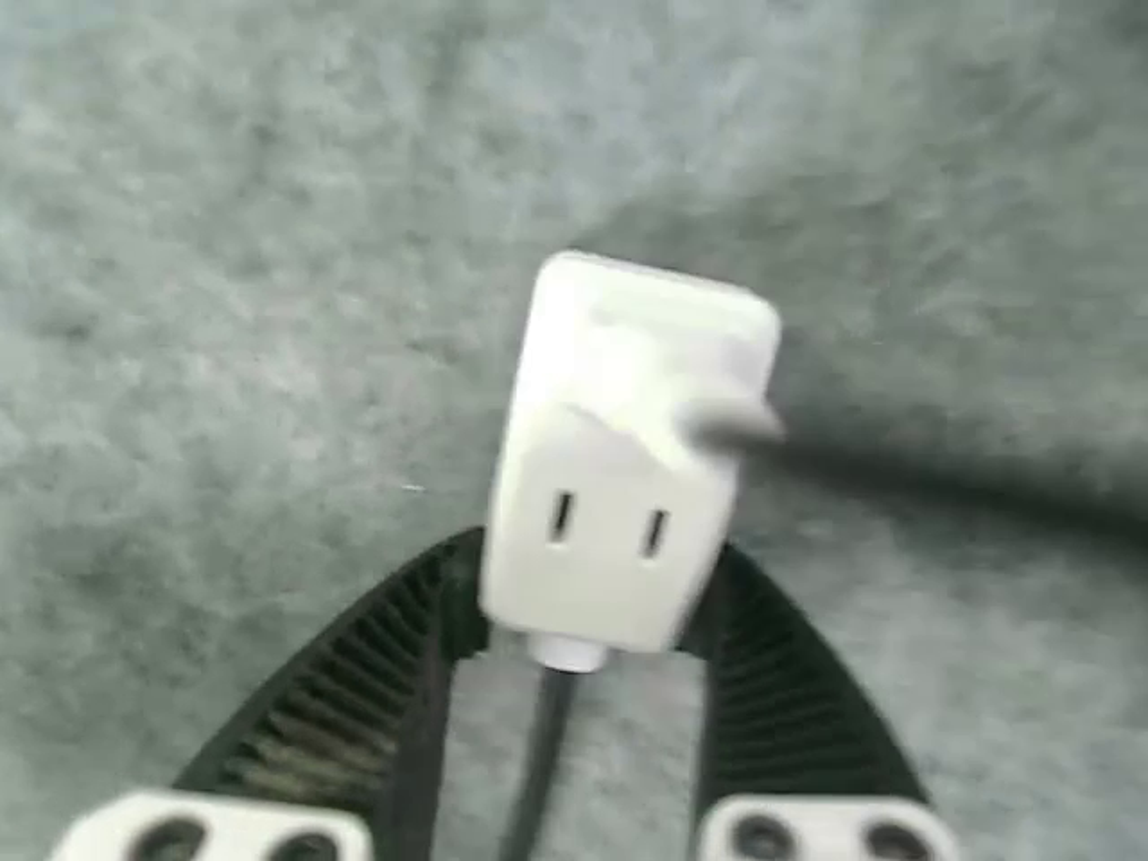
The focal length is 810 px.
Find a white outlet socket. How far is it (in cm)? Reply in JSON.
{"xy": [601, 540], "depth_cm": 10.4}
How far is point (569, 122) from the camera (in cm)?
10.9
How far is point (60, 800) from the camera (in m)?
0.15
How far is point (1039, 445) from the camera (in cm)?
11.8
